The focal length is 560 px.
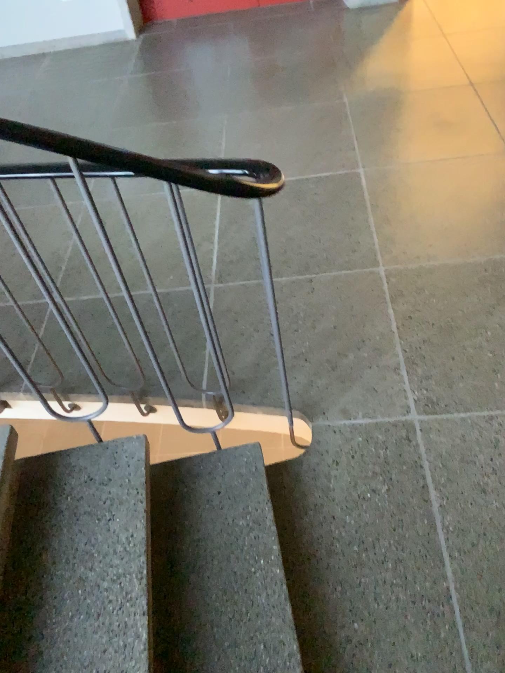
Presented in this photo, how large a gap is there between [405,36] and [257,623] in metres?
3.65

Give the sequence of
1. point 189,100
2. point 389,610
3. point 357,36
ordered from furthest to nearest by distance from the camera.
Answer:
point 357,36
point 189,100
point 389,610

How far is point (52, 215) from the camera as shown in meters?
2.62

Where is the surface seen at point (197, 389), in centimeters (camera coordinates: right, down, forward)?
(-19, 21, 197)

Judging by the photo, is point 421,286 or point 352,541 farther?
point 421,286

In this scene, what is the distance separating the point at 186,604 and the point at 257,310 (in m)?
1.12

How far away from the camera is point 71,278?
2.29 metres

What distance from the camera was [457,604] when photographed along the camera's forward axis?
1366mm

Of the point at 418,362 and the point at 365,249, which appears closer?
the point at 418,362

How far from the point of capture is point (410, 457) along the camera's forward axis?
65.0 inches

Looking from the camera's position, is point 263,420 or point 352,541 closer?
point 352,541

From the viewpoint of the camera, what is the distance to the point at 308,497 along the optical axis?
5.28 feet

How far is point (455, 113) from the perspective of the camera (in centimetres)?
294

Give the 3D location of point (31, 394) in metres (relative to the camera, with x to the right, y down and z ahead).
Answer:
(-0.81, 0.24, 2.07)

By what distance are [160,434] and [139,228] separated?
1.01 meters

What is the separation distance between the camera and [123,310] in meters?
2.14

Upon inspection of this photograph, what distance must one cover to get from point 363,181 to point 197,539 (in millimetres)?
1840

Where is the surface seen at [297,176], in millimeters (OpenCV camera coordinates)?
(225, -752, 2738)

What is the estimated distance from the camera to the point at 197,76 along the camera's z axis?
3.68 meters

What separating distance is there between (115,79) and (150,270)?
215 centimetres

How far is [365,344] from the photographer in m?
1.97

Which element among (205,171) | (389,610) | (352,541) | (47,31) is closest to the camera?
(205,171)

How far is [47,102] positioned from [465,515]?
3.55 m
